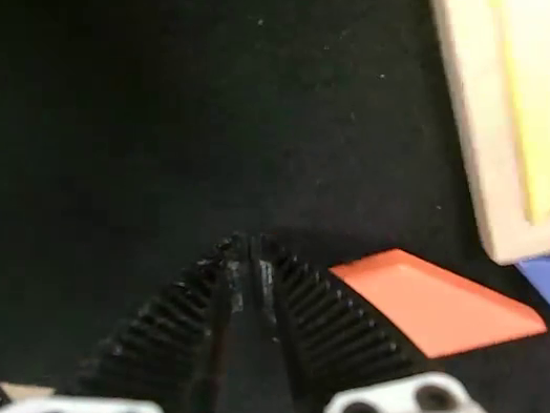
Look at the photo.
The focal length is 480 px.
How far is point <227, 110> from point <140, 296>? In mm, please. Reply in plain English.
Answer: Roughly 62 millimeters in a straight line.
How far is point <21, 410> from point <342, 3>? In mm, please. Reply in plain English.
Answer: Roughly 99 millimeters in a straight line.
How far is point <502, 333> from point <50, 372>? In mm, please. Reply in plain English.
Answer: Roughly 138 millimeters in a straight line.
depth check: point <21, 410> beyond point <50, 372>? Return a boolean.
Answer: False
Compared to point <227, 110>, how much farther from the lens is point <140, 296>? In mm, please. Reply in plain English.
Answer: Around 24 millimeters, I think.
